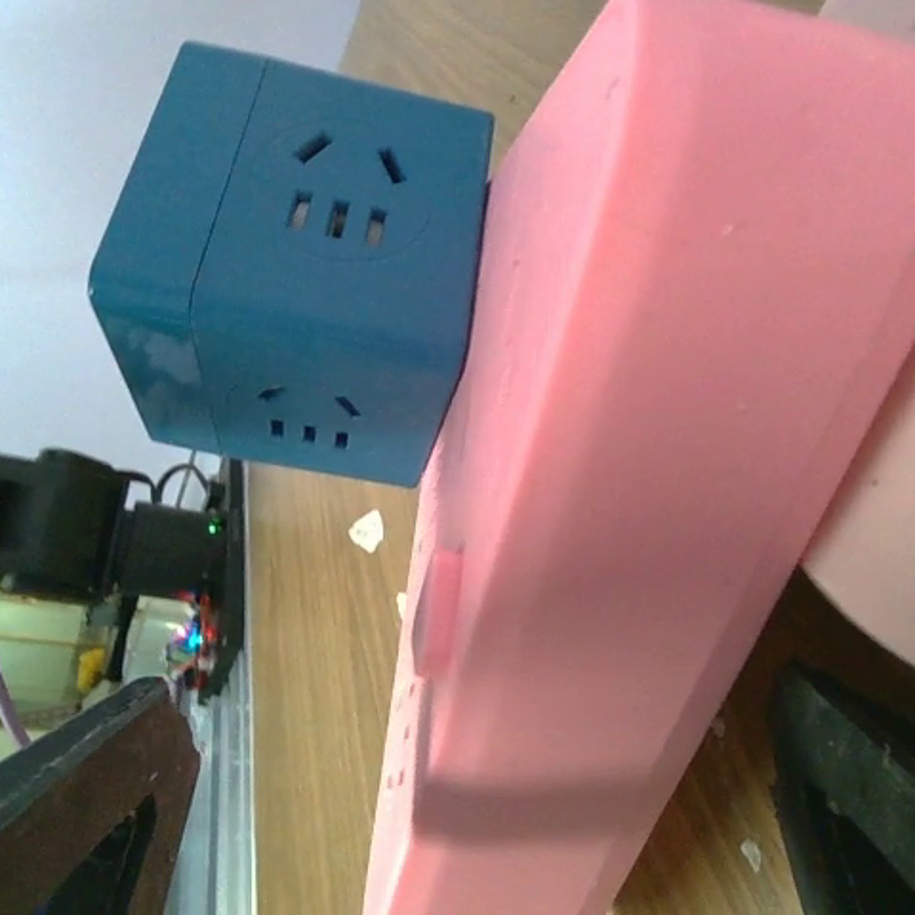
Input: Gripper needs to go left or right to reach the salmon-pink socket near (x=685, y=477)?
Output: right
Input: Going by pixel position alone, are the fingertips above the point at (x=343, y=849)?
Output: yes
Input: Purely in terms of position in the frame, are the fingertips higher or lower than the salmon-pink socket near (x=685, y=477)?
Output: lower
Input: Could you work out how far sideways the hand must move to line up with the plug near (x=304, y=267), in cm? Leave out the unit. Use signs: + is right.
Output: -2.8
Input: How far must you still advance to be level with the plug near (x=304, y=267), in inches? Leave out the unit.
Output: 1.9
